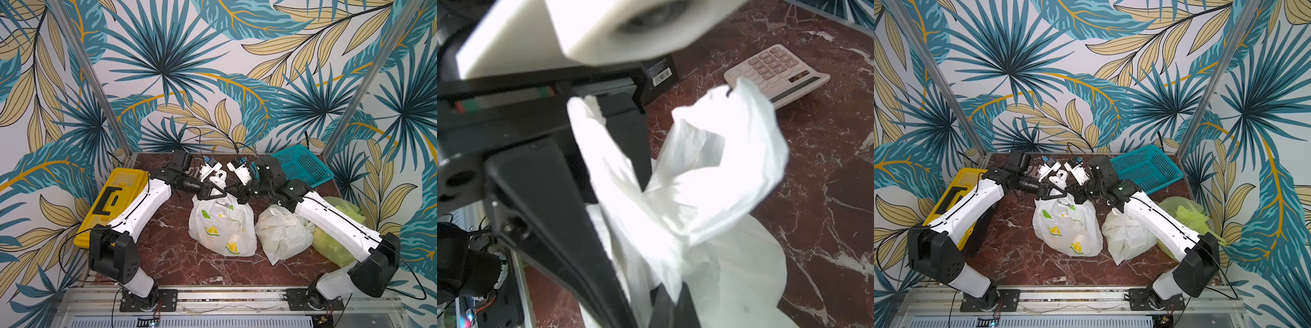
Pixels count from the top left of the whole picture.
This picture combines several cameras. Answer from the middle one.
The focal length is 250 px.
The alignment correction needed for the pink calculator at (778, 73) in the gripper frame is 18.0 cm right and 0.4 cm up.
Depth-wise, along the approach, the pink calculator at (778, 73) lies in front of the fingers by 38.5 cm.
